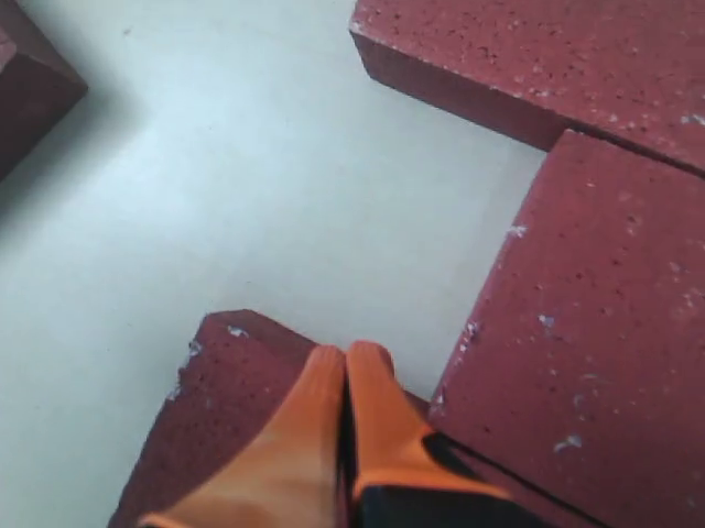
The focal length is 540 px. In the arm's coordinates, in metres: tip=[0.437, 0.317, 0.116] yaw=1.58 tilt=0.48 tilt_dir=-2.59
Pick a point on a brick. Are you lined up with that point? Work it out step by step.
Brick: pixel (571, 384)
Where the gripper would land: (419, 325)
Offset right in the image ≈ 0.058 m
Offset up in the image ≈ -0.014 m
Image right, in the arm's axes = (cos(yaw), sin(yaw)) = (cos(1.58), sin(1.58)) = (-0.009, 1.000)
Image up, in the arm's axes = (-sin(yaw), cos(yaw)) = (-1.000, -0.009)
Move = offset right × image right + offset up × image up = 0.058 × (-0.009, 1.000) + (-0.014) × (-1.000, -0.009) = (0.013, 0.058) m
Target = tip + move = (0.437, 0.317) + (0.013, 0.058) = (0.450, 0.375) m
Distance to move = √(0.013² + 0.058²) = 0.059 m
Lined up (within 0.02 m)? 0.059 ≥ 0.02, so no
